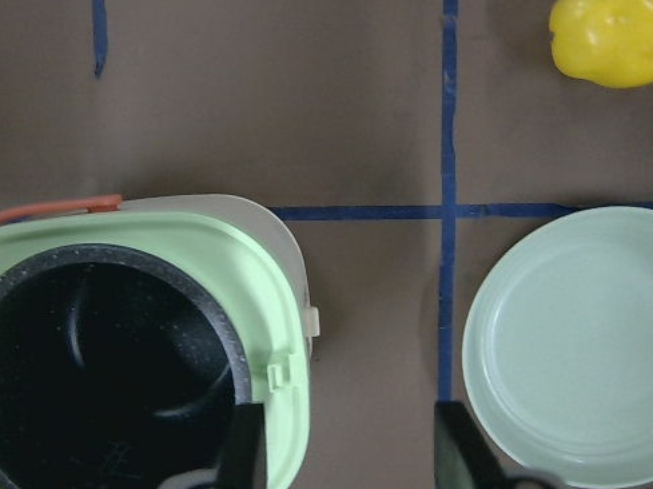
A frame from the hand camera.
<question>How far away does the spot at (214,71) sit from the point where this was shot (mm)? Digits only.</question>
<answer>428</answer>
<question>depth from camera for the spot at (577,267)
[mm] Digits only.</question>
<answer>434</answer>
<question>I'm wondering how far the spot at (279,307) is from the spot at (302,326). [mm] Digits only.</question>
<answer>24</answer>
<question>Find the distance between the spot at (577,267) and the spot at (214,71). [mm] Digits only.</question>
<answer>288</answer>
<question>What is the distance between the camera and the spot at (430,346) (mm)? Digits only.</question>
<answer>460</answer>
